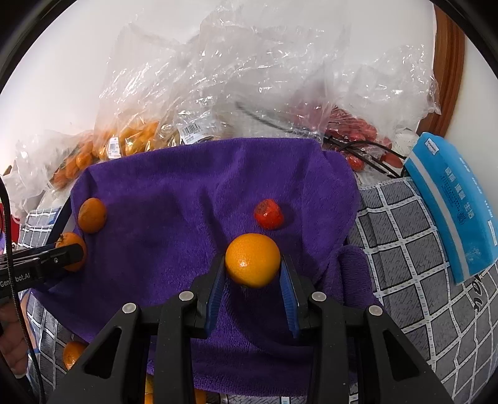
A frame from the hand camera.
Prompt: how far away is the small red fruit from the camera in this shot
Response: 0.145 m

Prompt: What's the small red fruit's width?
Response: 0.022 m

Prompt: which one closer to camera, the towel or the smooth orange kumquat?
Response: the smooth orange kumquat

Prompt: Could you work out the distance between the grey checked cloth at pixel (405, 249) and the smooth orange kumquat at pixel (253, 259)?
Response: 0.139 m

Prompt: Depth estimate for the grey checked cloth, please.
Response: 0.129 m

